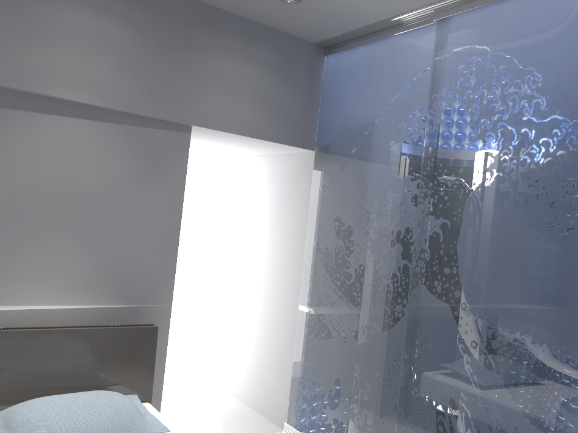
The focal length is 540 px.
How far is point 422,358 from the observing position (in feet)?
9.34

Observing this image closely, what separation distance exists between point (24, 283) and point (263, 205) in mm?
1983

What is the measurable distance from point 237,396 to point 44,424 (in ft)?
7.63

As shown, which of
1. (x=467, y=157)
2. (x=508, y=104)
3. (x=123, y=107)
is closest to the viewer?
(x=508, y=104)

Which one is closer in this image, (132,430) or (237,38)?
(132,430)

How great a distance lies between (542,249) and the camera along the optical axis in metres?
2.36

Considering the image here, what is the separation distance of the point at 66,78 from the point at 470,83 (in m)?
2.10

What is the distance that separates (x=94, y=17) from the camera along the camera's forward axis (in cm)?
290

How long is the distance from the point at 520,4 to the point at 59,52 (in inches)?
91.1

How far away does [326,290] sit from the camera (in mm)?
3585

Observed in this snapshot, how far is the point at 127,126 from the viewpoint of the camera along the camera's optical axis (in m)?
3.09

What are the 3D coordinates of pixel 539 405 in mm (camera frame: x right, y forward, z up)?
(1069, 2314, -809)

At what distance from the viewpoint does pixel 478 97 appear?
2.71 metres

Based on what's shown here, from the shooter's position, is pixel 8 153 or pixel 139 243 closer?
pixel 8 153

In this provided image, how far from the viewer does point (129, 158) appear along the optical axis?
10.2 ft

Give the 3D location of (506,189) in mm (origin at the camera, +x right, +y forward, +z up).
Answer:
(1022, 2530, 127)

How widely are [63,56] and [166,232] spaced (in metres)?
1.12

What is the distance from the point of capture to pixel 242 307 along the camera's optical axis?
4.50 meters

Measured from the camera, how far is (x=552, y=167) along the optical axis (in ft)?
7.73

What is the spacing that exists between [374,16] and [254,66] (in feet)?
2.70

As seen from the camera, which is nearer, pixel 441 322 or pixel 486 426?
pixel 486 426

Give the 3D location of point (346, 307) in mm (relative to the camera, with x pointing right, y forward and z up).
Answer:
(361, 3409, -570)

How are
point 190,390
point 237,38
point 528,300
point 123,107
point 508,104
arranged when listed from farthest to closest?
point 190,390 > point 237,38 > point 123,107 > point 508,104 > point 528,300
